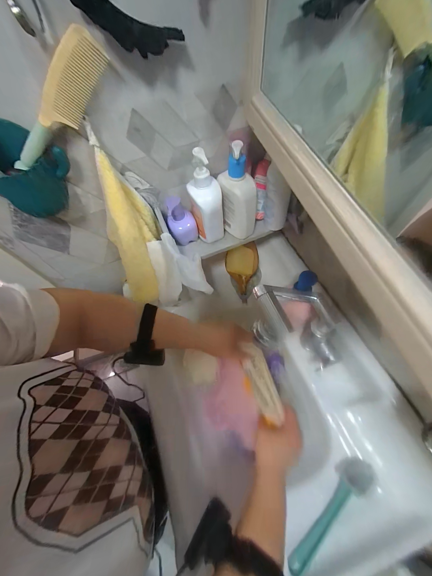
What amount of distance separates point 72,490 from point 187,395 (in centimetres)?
43.4

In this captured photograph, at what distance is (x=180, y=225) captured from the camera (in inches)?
18.38

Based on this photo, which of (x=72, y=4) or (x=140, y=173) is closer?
(x=72, y=4)

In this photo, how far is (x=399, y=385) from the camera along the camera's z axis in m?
0.416

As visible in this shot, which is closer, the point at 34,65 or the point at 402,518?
the point at 34,65

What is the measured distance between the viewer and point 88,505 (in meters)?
0.204

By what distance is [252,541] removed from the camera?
27.5cm

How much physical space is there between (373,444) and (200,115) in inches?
26.64

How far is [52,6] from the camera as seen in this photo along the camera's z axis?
9.46 inches

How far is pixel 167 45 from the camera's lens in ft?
0.949

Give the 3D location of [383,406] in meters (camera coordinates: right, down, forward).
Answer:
(0.319, 0.226, 0.434)

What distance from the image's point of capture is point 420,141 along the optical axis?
0.495 metres

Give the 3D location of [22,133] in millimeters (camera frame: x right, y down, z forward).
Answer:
(-269, -214, 314)

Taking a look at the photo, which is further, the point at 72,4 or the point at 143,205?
the point at 143,205

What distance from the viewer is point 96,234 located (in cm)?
49.0

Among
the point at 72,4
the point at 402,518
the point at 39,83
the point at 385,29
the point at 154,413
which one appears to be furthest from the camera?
the point at 154,413

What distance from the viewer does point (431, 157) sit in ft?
1.735

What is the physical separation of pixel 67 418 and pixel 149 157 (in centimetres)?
40.9

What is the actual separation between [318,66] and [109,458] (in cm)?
60.7

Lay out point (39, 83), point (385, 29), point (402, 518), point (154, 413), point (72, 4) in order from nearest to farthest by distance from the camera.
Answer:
1. point (72, 4)
2. point (39, 83)
3. point (385, 29)
4. point (402, 518)
5. point (154, 413)

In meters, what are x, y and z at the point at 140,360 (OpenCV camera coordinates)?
(-0.140, 0.134, 0.417)

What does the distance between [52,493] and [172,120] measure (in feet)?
1.607

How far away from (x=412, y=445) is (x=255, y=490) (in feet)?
0.973
